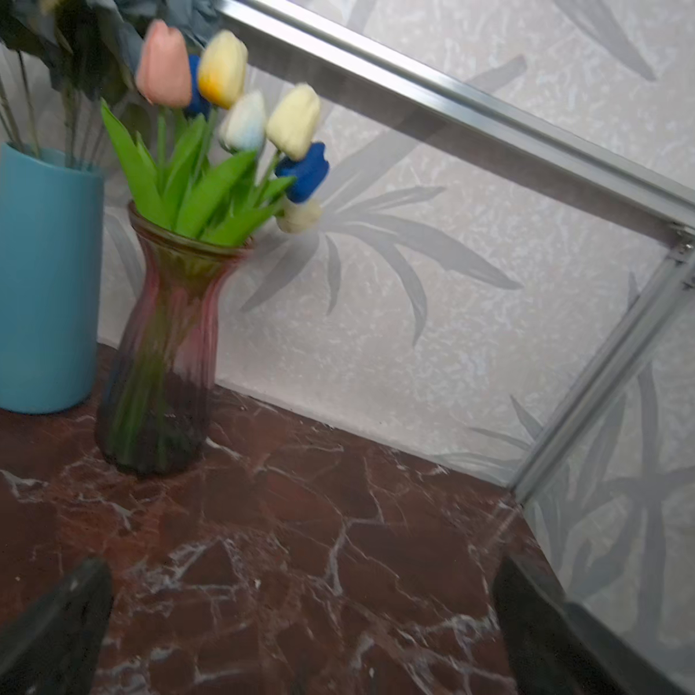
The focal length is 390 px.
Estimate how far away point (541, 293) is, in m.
0.50
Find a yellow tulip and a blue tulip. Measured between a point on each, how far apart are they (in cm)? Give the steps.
Yellow tulip: pixel (292, 124), depth ≈ 27.6 cm
Blue tulip: pixel (307, 169), depth ≈ 30.4 cm
Offset in the image plane ≈ 2.2 cm
Depth offset = 30.4 - 27.6 = 2.8 cm
Total distance = √(offset in the image plane² + depth offset²) = √(2.2² + 2.8²) = 3.6 cm
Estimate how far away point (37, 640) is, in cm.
6.8
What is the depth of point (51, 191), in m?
0.30
